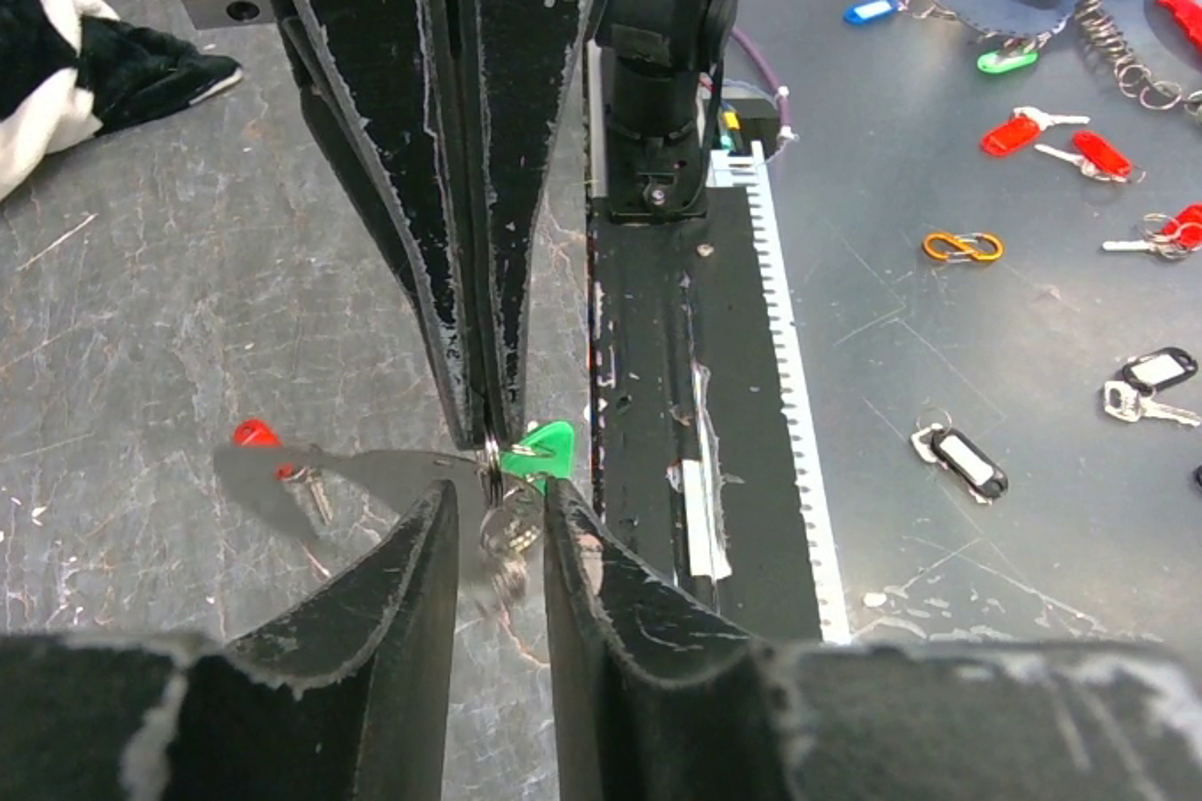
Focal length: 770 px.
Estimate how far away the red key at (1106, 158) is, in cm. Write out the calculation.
True span ≈ 4.7 cm
Endpoints: (1076, 132), (1126, 176)
Span in the image = √((1126 − 1076)² + (176 − 132)²) = 67 px
Depth = focal length × true span / span in the image = 770 × 4.7 / 67 = 54.0 cm
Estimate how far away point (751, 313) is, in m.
0.496
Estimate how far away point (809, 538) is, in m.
0.421
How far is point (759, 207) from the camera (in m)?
0.543
